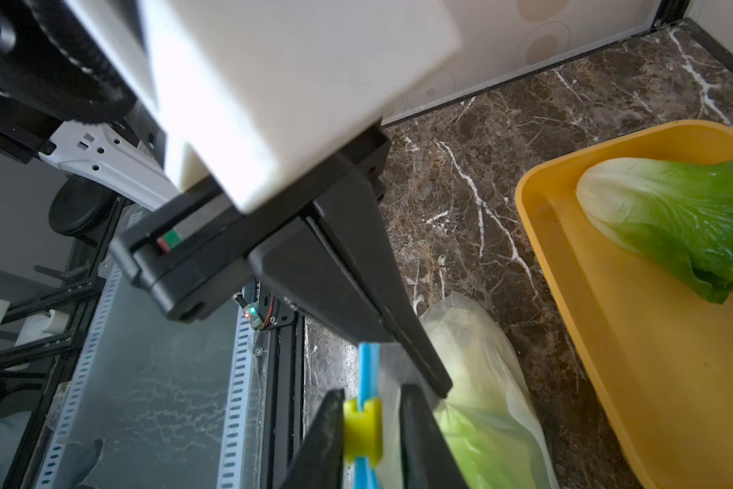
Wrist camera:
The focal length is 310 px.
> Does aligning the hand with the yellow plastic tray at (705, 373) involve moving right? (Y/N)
Y.
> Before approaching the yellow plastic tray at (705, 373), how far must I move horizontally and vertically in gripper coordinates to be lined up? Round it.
Shift 34cm to the right and 18cm down.
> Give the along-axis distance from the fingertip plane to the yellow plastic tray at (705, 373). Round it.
16cm along the approach axis.
